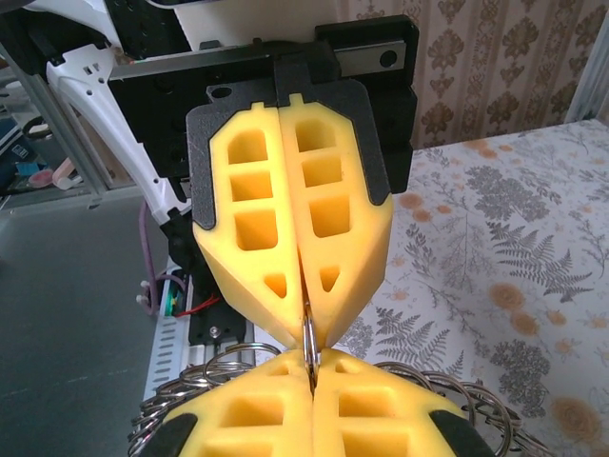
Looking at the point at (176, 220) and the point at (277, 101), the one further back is the point at (176, 220).
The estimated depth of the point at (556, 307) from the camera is 45 cm.
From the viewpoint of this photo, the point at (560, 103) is 79 cm away.
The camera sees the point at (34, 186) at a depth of 79 cm.
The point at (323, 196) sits 9 cm from the camera.
